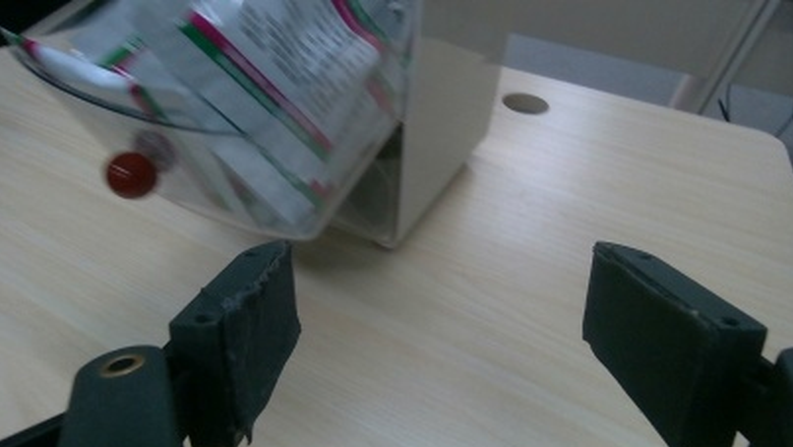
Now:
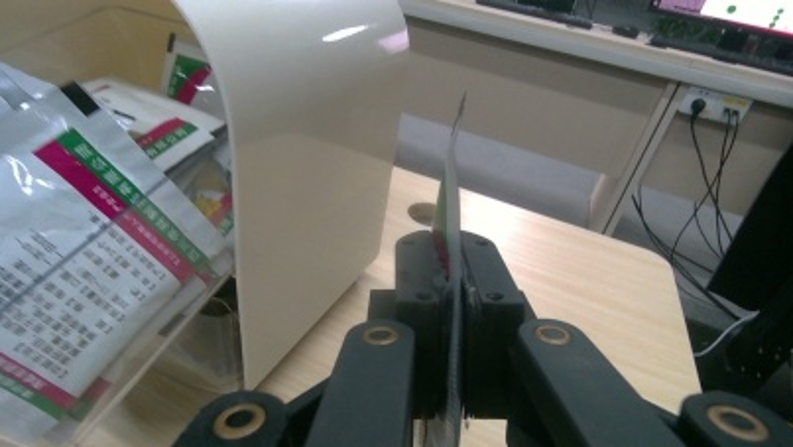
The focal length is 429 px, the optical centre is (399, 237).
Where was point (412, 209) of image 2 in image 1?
[506, 100]
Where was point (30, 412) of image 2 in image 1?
[296, 196]
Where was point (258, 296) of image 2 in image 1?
[416, 143]
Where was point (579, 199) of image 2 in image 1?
hidden
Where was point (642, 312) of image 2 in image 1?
[752, 185]
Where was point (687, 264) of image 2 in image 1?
hidden
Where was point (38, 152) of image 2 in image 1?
out of view
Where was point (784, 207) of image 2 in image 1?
out of view
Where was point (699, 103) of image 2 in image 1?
out of view
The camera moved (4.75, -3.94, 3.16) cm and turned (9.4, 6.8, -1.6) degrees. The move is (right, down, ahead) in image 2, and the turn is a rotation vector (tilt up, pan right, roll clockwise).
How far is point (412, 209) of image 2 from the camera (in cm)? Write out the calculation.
In image 1: (506, 100)
Lens distortion: small
With the camera's turn undone = (506, 100) rotated by (-9.4, -6.8, 1.6) degrees = (453, 179)
Shift in x = 453 - 412 = 41 px
Pixels from centre = 453 - 399 = 54 px
Depth = (focal length * move right - pixels from centre * move ahead) / shift = (429 * 4.75 - 54 * 3.16) / 41 = (2037.75 - 170.64) / 41 = 1867.11 / 41 = 45.5 cm
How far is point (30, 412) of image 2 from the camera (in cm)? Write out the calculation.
In image 1: (296, 196)
Lens distortion: small
With the camera's turn undone = (296, 196) rotated by (-9.4, -6.8, 1.6) degrees = (241, 263)
Shift in x = 241 - 30 = 211 px
Pixels from centre = 241 - 399 = -158 px
Depth = (focal length * move right - pixels from centre * move ahead) / shift = (429 * 4.75 - (-158) * 3.16) / 211 = (2037.75 - (-499.28)) / 211 = 2537.03 / 211 = 12.0 cm
